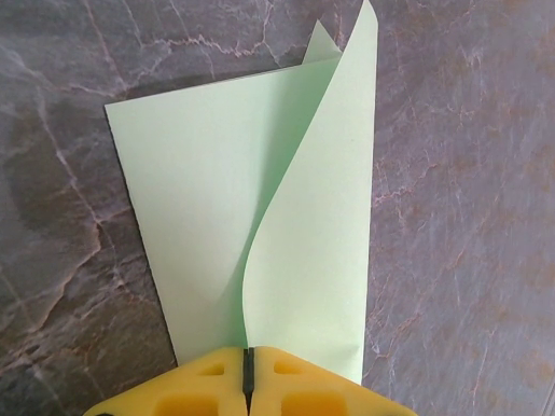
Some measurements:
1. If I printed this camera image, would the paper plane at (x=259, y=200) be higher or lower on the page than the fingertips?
Higher
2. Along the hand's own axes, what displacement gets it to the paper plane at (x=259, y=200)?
Right: 0.2 centimetres, up: 3.2 centimetres, forward: 2.0 centimetres
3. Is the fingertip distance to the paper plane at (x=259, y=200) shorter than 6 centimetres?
Yes
